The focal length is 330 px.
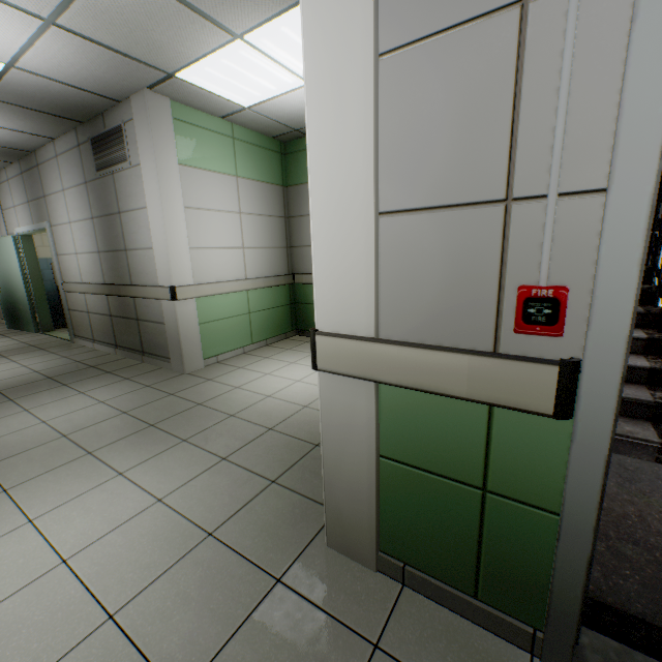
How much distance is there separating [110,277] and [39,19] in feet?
10.2

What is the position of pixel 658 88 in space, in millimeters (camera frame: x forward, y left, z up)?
(762, -753, 558)

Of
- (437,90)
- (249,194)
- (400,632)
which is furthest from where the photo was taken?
(249,194)

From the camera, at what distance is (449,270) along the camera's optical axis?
44.3 inches

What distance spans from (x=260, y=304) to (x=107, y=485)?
3503 millimetres

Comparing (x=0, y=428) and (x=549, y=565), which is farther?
(x=0, y=428)

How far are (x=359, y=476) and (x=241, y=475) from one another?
1.15 metres

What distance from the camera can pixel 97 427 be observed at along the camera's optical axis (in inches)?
119

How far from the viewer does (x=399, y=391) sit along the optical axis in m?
1.33

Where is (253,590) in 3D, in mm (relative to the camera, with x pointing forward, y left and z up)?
(1503, 350, -1177)

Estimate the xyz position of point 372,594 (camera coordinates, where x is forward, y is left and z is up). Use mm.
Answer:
(1467, -186, -1167)

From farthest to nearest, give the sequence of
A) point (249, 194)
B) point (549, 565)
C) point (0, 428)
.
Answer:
point (249, 194) → point (0, 428) → point (549, 565)

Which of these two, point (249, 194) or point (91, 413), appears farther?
point (249, 194)

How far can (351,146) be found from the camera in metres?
1.19

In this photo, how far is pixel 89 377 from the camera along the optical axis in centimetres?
437

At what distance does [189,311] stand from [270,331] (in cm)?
159

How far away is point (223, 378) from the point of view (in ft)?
13.6

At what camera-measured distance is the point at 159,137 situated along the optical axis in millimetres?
3787

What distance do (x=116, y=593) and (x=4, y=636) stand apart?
0.39 metres

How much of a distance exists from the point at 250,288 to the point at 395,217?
4216mm

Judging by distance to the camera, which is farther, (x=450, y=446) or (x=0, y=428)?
(x=0, y=428)

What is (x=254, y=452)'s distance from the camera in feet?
8.39

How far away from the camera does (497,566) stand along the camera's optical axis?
125 cm
